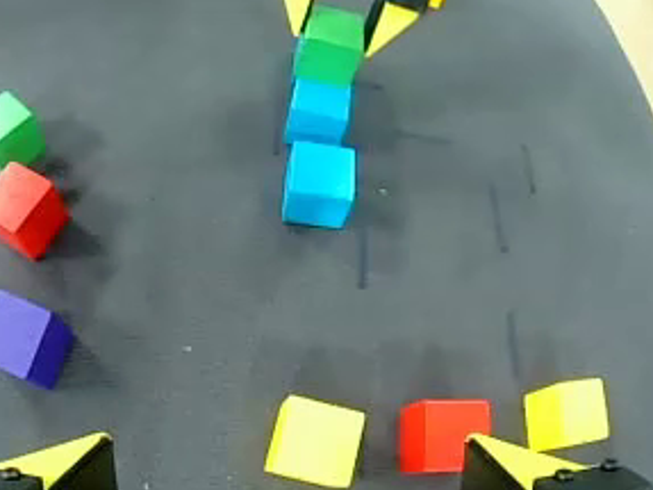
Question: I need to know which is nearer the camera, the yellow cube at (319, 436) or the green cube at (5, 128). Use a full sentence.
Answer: Measured from the camera, the closer of the yellow cube at (319, 436) and the green cube at (5, 128) is the yellow cube.

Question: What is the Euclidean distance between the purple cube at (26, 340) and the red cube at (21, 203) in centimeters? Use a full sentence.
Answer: The vector from the purple cube at (26, 340) to the red cube at (21, 203) has a length of 6.4 cm.

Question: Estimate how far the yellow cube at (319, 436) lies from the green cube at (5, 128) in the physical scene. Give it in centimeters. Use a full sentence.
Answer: The green cube at (5, 128) and the yellow cube at (319, 436) sit about 20.9 cm from each other.

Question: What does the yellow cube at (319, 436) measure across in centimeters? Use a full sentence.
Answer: The real-world width of the yellow cube at (319, 436) is close to 3.3 cm.

